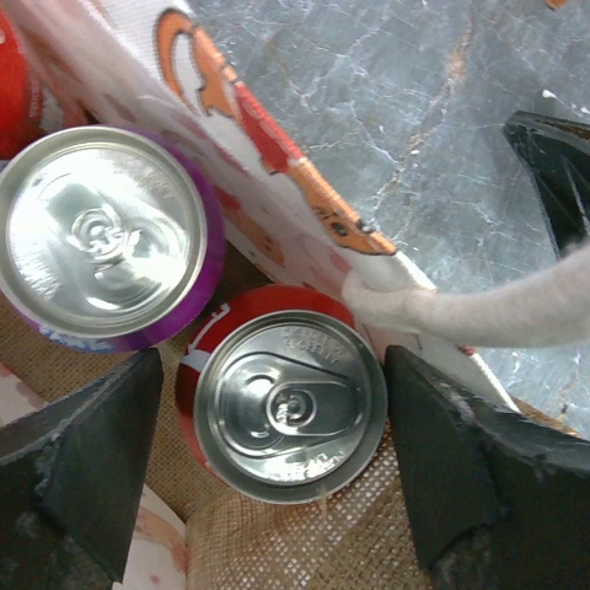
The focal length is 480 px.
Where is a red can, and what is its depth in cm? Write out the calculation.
Pixel: (283, 398)
Opposite edges: (225, 303), (333, 490)
Span in pixels = √((333 - 225)² + (490 - 303)²) = 216 px
Actual span ≈ 5.8 cm
Depth = focal length · actual span / span in pixels = 480 · 5.8 / 216 = 12.9 cm
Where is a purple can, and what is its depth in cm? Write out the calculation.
Pixel: (105, 245)
Opposite edges: (104, 127), (104, 352)
Span in pixels = 352 - 127 = 225 px
Actual span ≈ 5.7 cm
Depth = focal length · actual span / span in pixels = 480 · 5.7 / 225 = 12.2 cm
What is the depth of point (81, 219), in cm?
11.9
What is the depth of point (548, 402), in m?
0.271
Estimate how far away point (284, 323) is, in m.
0.124
